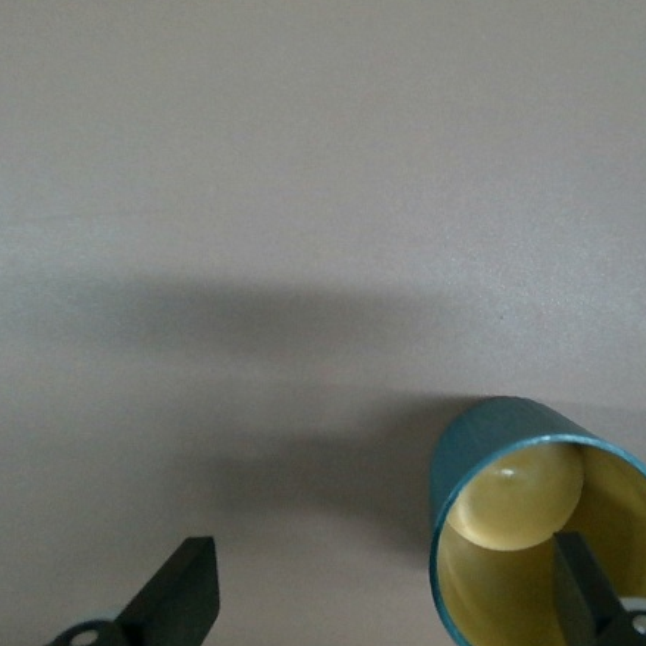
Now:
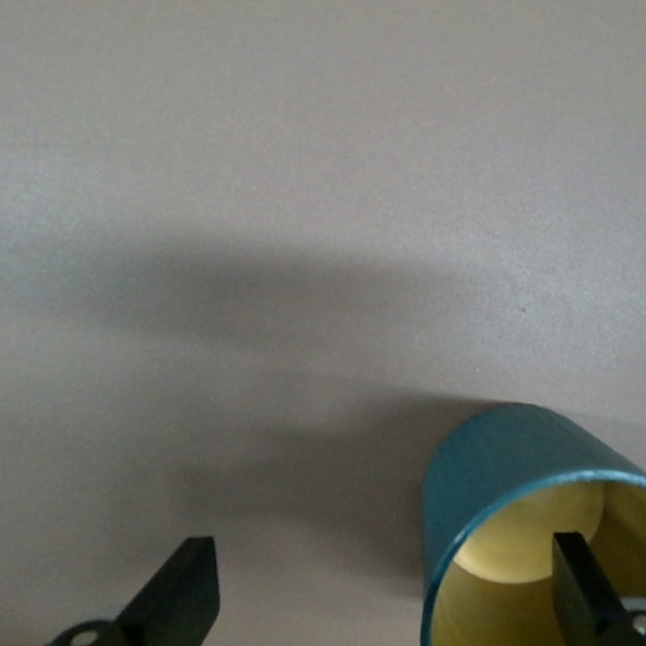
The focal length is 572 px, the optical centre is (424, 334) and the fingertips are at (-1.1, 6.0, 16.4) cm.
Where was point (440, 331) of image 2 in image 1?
[433, 341]
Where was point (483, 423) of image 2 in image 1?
[474, 415]
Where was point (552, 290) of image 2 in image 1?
[524, 299]
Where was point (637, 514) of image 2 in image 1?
[607, 480]
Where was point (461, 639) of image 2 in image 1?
[471, 597]
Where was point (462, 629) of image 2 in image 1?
[472, 589]
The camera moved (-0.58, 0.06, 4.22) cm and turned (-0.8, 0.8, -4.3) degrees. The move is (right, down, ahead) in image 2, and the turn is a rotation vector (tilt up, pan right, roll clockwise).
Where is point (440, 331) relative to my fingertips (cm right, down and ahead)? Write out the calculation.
Same point in image 1: (433, 341)
Lens distortion: small
Corrected for the turn = (433, 341) rotated by (0.8, -0.8, 4.3) degrees = (425, 333)
Shift in x = 425 - 440 = -15 px
Pixels from centre = 425 - 424 = 1 px
Depth = (focal length * move right - pixels from centre * move ahead) / shift = (572 * (-0.58) - 1 * 4.22) / (-15) = (-331.76 - 4.22) / (-15) = -335.98 / (-15) = 22.4 cm
Right of the camera = (x - centre x) * depth / focal length = (440 - 424) * 22.4 / 572 = 0.6 cm
Down from the camera = (y - centre y) * depth / focal length = (331 - 334) * 22.4 / 572 = -0.1 cm
From the fingertips = (right, down, depth) - fingertips = (0.6, -0.1, 22.4) - (-1.1, 6.0, 16.4) = (1.7, -6.1, 6.0) cm
If I closed now, would that point be between the fingertips? no
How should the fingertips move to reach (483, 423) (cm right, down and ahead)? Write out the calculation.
Same point in image 1: (474, 415)
Lens distortion: small
Corrected for the turn = (474, 415) rotated by (0.8, -0.8, 4.3) degrees = (460, 410)
Shift in x = 460 - 483 = -23 px
Pixels from centre = 460 - 424 = 36 px
Depth = (focal length * move right - pixels from centre * move ahead) / shift = (572 * (-0.58) - 36 * 4.22) / (-23) = (-331.76 - 151.92) / (-23) = -483.68 / (-23) = 21.0 cm
Right of the camera = (x - centre x) * depth / focal length = (483 - 424) * 21.0 / 572 = 2.2 cm
Down from the camera = (y - centre y) * depth / focal length = (423 - 334) * 21.0 / 572 = 3.3 cm
From the fingertips = (right, down, depth) - fingertips = (2.2, 3.3, 21.0) - (-1.1, 6.0, 16.4) = (3.3, -2.7, 4.6) cm
If I closed now, would that point be between the fingertips? no
